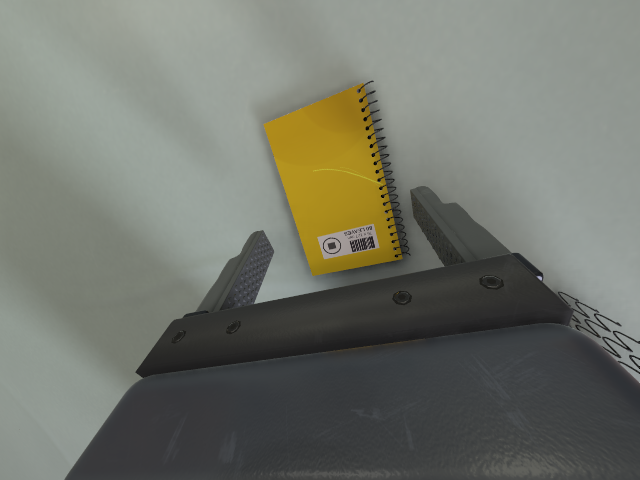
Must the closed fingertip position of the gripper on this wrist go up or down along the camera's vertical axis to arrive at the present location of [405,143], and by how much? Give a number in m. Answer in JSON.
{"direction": "up", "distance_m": 0.058}

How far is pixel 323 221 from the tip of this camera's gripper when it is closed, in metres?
0.029

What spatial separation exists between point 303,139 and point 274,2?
0.294ft

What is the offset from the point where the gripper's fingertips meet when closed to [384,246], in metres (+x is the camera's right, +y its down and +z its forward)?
(0.040, 0.016, 0.023)

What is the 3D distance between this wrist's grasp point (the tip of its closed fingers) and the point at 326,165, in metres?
0.047

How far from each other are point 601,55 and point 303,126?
0.590 ft

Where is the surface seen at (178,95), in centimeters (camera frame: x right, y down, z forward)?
(-11.4, -11.7, 18.4)

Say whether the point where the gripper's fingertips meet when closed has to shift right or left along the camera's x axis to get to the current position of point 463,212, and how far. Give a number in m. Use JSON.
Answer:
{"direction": "right", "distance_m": 0.054}

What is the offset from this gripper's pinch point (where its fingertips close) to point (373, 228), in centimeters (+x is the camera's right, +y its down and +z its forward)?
(3.1, 0.2, 2.1)

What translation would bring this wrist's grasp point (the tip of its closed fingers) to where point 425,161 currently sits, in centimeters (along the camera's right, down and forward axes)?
(6.6, -4.5, 0.9)

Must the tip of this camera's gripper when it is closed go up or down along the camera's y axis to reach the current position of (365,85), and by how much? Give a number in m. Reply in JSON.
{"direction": "up", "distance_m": 0.096}

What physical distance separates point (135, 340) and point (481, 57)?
42.5 centimetres

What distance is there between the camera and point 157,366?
67mm

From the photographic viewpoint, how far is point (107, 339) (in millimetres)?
287

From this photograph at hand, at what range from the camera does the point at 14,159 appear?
0.767 ft

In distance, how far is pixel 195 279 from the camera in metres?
0.234

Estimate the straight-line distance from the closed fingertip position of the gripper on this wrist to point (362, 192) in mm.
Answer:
35

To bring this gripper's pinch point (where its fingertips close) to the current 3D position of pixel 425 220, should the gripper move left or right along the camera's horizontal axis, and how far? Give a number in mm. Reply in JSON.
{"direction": "right", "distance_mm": 45}

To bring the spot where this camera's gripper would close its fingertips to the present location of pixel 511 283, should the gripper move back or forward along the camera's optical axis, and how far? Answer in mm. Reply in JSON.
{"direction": "back", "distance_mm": 103}

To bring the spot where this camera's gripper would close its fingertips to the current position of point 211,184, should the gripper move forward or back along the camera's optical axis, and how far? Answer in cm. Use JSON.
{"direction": "forward", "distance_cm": 4.5}
